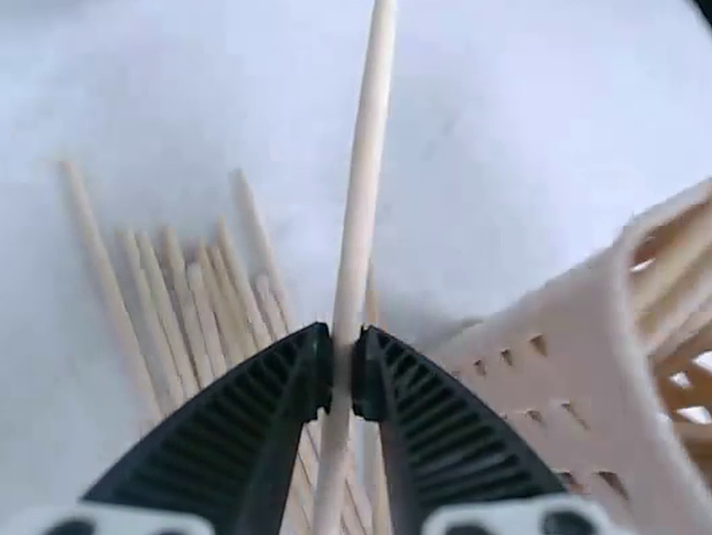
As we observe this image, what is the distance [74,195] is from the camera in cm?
25.0

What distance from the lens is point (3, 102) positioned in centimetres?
25.1

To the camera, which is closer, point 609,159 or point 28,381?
point 28,381

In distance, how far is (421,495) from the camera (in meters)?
0.086

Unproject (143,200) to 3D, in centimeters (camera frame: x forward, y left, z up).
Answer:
(25.8, 9.0, 2.8)

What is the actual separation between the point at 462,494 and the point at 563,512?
0.044 ft

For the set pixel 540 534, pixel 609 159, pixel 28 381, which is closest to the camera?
pixel 540 534

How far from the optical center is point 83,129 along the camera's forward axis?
0.258 meters

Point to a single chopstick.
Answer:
(366,167)

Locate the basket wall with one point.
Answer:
(624, 368)

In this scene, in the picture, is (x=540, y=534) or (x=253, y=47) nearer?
(x=540, y=534)

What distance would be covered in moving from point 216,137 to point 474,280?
0.137 m

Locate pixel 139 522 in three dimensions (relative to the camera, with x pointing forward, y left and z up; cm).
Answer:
(7.8, 2.7, -3.2)

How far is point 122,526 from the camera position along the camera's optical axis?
7.7 centimetres

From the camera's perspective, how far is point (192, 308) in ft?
0.834

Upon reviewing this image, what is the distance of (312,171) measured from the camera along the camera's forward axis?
28.1cm

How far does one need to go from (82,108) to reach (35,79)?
0.87 inches

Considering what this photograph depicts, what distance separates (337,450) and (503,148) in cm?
21.4

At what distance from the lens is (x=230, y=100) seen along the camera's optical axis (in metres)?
0.278
